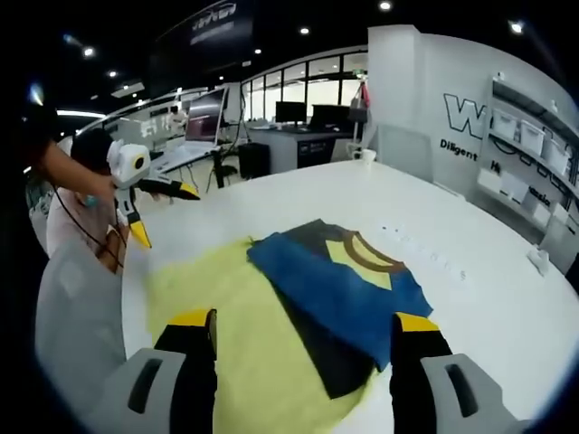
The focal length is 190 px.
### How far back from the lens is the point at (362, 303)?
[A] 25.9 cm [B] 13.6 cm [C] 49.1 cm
A

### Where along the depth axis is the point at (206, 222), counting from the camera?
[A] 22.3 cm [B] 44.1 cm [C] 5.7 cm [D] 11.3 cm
B

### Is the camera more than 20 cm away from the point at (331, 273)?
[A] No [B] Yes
B

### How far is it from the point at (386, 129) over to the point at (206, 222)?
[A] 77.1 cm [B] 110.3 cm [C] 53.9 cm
B

